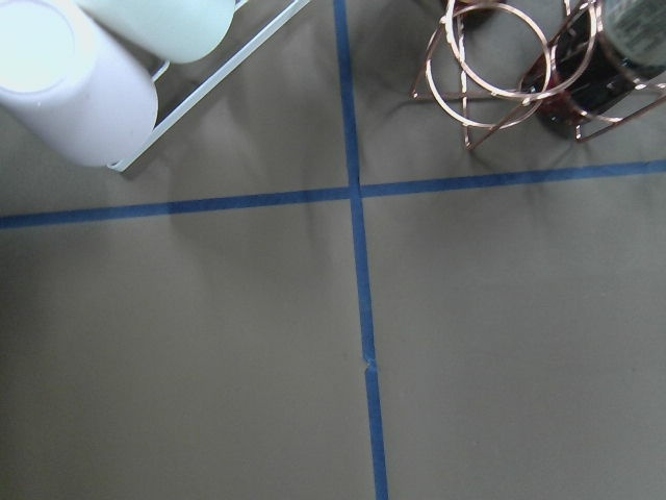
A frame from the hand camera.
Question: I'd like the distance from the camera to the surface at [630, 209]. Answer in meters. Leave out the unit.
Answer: 0.384

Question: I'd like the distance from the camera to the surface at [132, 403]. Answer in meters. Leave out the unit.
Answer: 0.373

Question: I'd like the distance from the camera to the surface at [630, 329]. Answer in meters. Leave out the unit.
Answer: 0.381

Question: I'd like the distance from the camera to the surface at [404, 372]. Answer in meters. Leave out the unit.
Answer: 0.377

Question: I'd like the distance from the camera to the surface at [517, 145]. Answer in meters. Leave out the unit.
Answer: 0.384

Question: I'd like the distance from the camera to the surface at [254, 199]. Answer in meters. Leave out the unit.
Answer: 0.379

